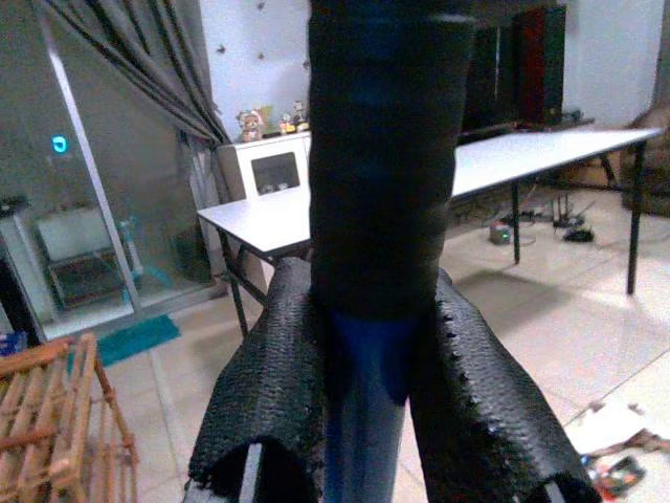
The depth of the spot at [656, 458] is 106.5 cm.
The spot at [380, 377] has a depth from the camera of 7.8 cm.
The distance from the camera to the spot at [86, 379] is 100.6 cm.
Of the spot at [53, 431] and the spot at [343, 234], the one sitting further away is the spot at [53, 431].
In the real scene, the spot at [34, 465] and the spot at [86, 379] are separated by 27.3 cm, point to point.
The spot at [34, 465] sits 74.9 cm from the camera.
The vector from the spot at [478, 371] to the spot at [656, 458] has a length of 137.9 cm.
